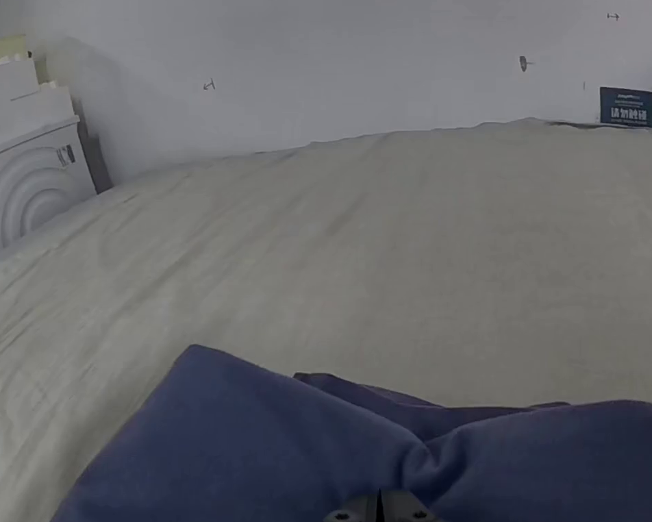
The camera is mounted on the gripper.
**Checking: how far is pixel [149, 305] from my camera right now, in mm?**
314 millimetres

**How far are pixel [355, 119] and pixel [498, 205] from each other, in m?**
0.883 metres

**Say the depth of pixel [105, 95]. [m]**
1.387 metres

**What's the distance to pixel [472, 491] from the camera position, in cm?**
9.0 centimetres

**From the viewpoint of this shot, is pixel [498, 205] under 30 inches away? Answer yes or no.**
yes

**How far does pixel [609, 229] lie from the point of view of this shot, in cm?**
26.6 centimetres

